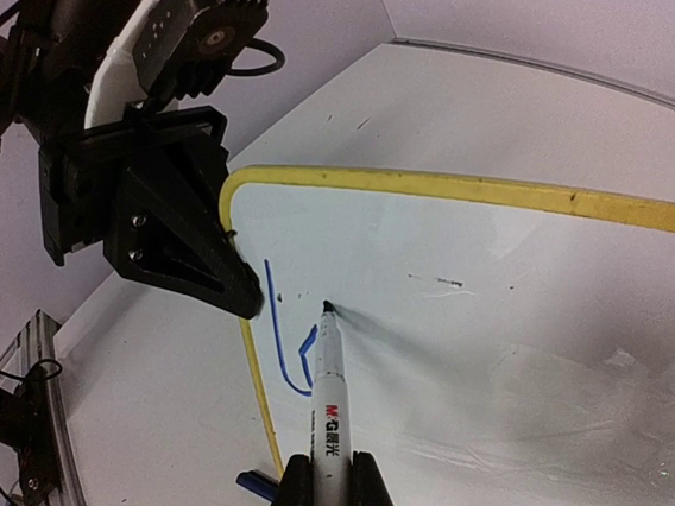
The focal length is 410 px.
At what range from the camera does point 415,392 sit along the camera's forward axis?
0.131 metres

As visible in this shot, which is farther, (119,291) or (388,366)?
(119,291)

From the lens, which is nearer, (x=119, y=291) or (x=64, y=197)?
(x=64, y=197)

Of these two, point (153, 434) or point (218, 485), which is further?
point (153, 434)

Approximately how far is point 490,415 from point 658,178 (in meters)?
0.312

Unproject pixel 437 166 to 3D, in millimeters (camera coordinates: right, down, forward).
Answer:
(101, -86, 397)

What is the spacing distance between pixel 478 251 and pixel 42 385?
0.553 meters

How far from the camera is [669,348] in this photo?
0.076m

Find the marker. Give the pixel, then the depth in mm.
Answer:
[329, 386], 108 mm

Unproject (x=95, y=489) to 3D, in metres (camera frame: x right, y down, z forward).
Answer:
(-0.242, 0.236, 0.311)

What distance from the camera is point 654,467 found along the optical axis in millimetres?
85

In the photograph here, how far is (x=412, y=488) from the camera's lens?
0.149m

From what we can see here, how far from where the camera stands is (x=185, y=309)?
417 millimetres

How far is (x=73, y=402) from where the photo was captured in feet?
1.314

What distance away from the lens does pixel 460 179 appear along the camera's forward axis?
0.097 metres

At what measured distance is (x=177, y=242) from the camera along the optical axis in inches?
7.20

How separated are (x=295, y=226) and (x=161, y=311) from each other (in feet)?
1.177

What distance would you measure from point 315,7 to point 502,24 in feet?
0.945
